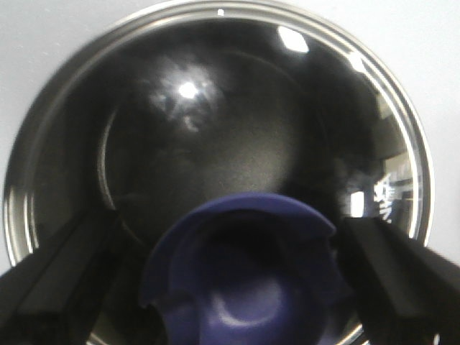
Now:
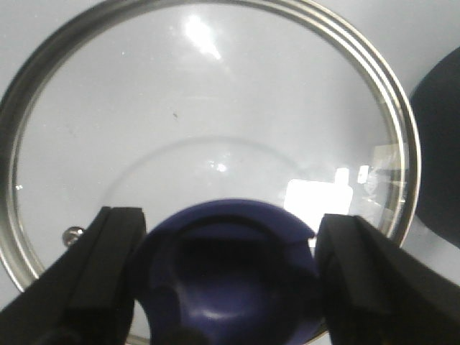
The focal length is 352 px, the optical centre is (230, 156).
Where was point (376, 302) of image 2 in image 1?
on the gripper
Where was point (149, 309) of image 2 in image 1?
on the gripper
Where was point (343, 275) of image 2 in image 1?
on the gripper
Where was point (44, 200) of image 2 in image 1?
out of view
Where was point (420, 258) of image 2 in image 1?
hidden
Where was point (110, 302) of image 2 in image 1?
on the gripper
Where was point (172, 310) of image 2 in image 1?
on the gripper
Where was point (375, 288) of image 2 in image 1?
on the gripper
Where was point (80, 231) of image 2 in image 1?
out of view
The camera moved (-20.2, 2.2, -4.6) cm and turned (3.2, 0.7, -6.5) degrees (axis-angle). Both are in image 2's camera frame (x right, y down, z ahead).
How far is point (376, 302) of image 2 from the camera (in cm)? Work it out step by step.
Match in image 1: it moves with the camera, so can't triangulate
Depth: about 7.8 cm
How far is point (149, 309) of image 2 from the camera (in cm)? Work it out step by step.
Match in image 1: it moves with the camera, so can't triangulate
Depth: about 9.3 cm
